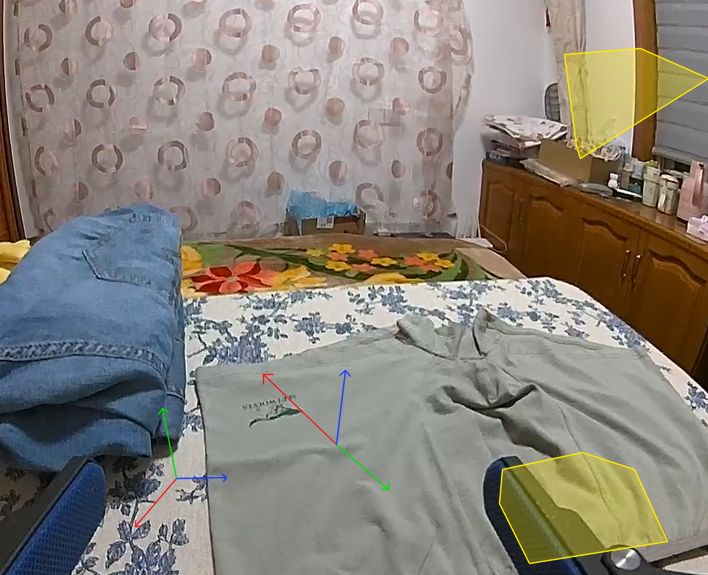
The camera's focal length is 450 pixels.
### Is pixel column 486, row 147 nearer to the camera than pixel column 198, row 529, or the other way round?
pixel column 198, row 529

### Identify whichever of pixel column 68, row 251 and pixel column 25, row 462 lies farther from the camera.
pixel column 68, row 251

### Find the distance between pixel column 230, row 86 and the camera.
1.81 metres

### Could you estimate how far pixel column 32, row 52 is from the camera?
1.47 metres

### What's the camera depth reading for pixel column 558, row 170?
1.77 metres

